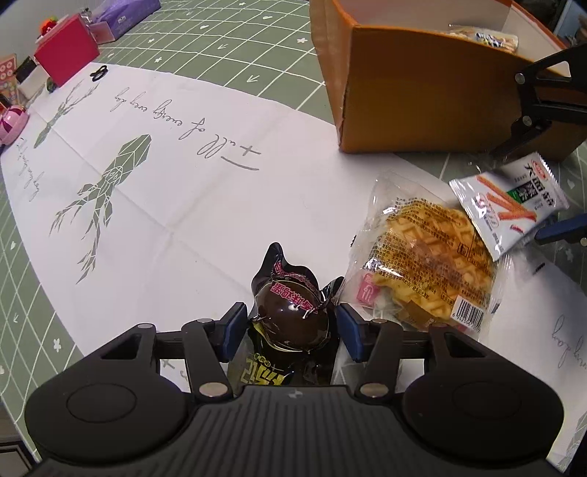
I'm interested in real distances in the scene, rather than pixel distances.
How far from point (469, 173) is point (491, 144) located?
0.035 meters

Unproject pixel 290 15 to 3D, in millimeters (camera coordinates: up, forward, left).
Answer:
(325, 290, 6)

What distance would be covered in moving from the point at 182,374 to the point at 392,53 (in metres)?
0.224

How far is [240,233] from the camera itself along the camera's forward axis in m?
0.185

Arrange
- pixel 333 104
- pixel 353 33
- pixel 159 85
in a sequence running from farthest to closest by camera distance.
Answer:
pixel 159 85 → pixel 333 104 → pixel 353 33

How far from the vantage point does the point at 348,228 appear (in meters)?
0.179

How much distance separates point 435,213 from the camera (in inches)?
5.88

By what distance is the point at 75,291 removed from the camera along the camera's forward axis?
182mm

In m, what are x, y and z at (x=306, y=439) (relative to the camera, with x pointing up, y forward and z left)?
(-0.038, 0.044, -0.002)

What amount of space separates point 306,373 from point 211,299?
0.081 m

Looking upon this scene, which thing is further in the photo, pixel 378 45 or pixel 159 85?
pixel 159 85

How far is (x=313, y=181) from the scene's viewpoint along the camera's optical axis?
0.634 feet

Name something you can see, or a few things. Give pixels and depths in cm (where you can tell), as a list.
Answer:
- clear-wrapped waffle cake (429, 264)
- purple tissue pack (121, 18)
- orange cardboard box (421, 95): 13.4 cm
- black snack pouch (289, 323): 13.3 cm
- white paper runner (154, 191): 20.4 cm
- red box (66, 61)

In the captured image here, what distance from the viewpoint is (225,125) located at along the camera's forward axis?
22.0 cm

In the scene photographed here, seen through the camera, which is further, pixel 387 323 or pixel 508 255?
pixel 508 255

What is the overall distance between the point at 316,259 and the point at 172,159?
0.151 m

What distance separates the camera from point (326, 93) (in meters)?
0.223

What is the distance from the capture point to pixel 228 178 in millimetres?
200
